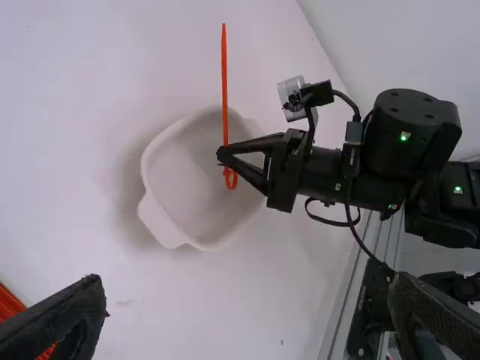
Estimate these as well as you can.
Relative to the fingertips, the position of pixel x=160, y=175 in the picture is higher.
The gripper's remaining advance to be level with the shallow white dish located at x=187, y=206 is 24 centimetres.
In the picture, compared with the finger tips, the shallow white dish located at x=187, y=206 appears higher.
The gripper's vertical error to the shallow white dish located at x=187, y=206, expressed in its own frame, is 11 centimetres down.
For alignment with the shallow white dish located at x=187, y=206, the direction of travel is left.
